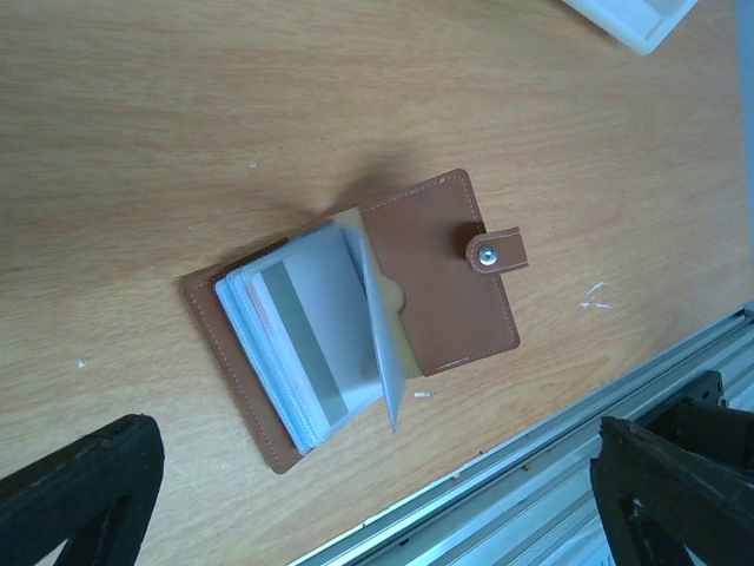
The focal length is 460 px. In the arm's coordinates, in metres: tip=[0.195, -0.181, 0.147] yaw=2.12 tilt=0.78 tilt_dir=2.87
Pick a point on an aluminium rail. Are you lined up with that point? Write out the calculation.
Aluminium rail: at (566, 472)
Spot straight below the gripper: (197, 363)
Gap right in the picture ≈ 0.281 m
Gap up in the picture ≈ -0.104 m
Picture right, in the arm's axes = (cos(yaw), sin(yaw)) = (cos(2.12), sin(2.12)) = (-0.522, 0.853)
Picture up, in the arm's axes = (-sin(yaw), cos(yaw)) = (-0.853, -0.522)
Move = gap right * picture right + gap up * picture up = 0.281 * (-0.522, 0.853) + (-0.104) * (-0.853, -0.522) = (-0.058, 0.294) m
Goal = tip + move = (0.195, -0.181) + (-0.058, 0.294) = (0.137, 0.113) m
Distance to move = sqrt((-0.058)^2 + 0.294^2) = 0.300 m
Lined up (within 0.02 m)? 0.300 >= 0.02, so no
